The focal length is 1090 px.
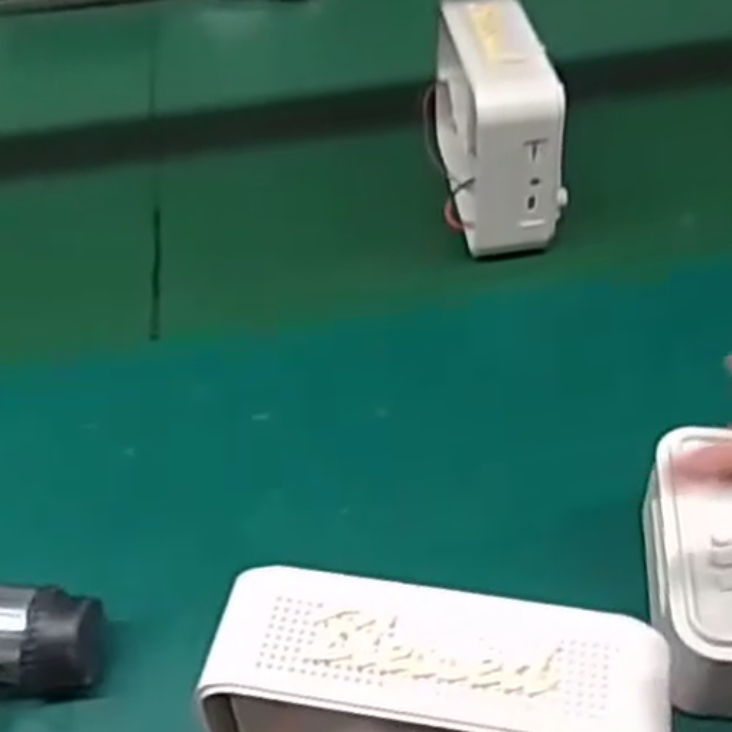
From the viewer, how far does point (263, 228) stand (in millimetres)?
601

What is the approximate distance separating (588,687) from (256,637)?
8.9 centimetres

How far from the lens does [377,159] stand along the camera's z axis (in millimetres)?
633

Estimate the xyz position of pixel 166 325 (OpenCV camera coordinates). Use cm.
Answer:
(-10.0, -2.0, 55.0)

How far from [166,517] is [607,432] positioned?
0.181m

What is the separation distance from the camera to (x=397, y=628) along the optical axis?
0.976 feet

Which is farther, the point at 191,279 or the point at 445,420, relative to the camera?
the point at 191,279

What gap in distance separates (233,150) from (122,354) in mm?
185

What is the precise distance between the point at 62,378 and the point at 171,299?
7.4 cm

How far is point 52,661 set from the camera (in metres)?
0.378

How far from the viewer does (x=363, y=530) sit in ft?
1.426

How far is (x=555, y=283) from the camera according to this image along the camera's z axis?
21.61 inches

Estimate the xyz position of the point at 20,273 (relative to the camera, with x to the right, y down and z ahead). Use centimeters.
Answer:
(-18.4, -4.9, 58.5)

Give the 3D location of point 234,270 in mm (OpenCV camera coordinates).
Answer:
(-70, -50, 579)

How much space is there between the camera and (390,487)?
1.468ft

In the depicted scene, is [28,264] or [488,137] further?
[28,264]

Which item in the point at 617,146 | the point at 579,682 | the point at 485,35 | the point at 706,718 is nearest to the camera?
the point at 579,682

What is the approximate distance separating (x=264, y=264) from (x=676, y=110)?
11.85 inches

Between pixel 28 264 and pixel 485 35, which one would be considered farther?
pixel 28 264

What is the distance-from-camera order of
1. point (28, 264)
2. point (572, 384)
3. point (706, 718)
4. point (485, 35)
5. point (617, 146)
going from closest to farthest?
point (706, 718) < point (572, 384) < point (485, 35) < point (28, 264) < point (617, 146)

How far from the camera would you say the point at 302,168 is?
2.102 ft

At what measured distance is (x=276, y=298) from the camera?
56.2 cm

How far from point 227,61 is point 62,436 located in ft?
1.501
